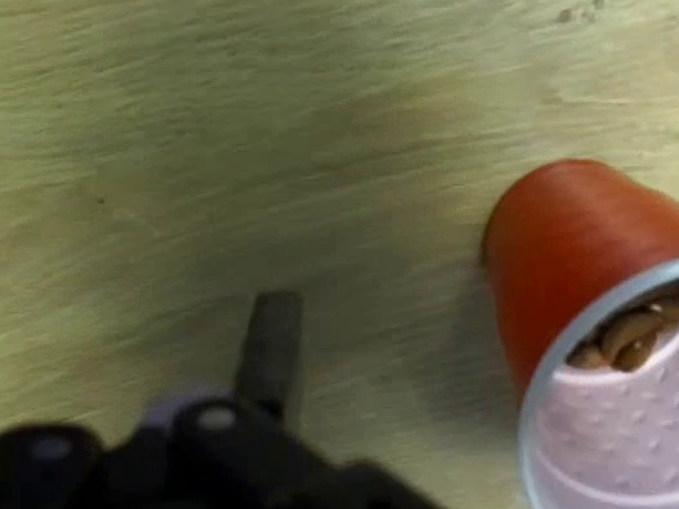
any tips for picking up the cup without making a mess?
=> Grip it gently around the outer wall and keep the open end from tipping down so the brown bits inside don't spill.
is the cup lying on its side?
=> Yes, it's tipped over.
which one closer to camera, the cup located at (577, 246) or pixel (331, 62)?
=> The cup located at (577, 246).
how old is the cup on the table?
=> Can't tell the cup's age from a photo.
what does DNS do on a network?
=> Translates domain names to IP addresses.
